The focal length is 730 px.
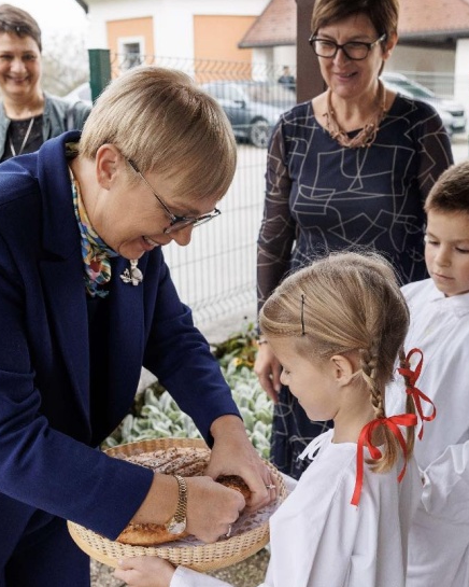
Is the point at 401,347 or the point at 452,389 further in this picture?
the point at 452,389

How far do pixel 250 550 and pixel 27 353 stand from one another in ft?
1.85

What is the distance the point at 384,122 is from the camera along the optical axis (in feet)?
7.95

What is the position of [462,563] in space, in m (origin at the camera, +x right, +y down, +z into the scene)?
(0.58, 0.69, 1.85)

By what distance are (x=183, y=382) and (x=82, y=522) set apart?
0.60 meters

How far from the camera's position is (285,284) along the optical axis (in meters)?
1.49

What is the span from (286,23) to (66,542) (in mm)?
20056

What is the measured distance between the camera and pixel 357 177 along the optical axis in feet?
7.94

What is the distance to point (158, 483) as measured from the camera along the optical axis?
1307 mm

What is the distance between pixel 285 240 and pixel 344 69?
646 millimetres

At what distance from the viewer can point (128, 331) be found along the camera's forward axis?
62.0 inches

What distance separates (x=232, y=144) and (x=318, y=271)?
30 centimetres

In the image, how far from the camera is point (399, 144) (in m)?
2.40

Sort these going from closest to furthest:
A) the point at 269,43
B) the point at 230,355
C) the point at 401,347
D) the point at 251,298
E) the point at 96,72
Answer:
the point at 401,347, the point at 96,72, the point at 230,355, the point at 251,298, the point at 269,43

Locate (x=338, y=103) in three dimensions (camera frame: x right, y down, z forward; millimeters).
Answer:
(355, -647, 2491)

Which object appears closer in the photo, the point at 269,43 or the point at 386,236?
the point at 386,236

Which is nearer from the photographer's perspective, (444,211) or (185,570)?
(185,570)

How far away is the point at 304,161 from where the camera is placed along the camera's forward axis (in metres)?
2.51

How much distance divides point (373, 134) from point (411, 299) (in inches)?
23.6

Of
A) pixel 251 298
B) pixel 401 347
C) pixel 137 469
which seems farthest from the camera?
pixel 251 298

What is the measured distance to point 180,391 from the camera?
181 centimetres

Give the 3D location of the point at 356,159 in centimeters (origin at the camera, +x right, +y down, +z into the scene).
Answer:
(41, -44, 243)

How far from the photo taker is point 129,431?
4.07 m
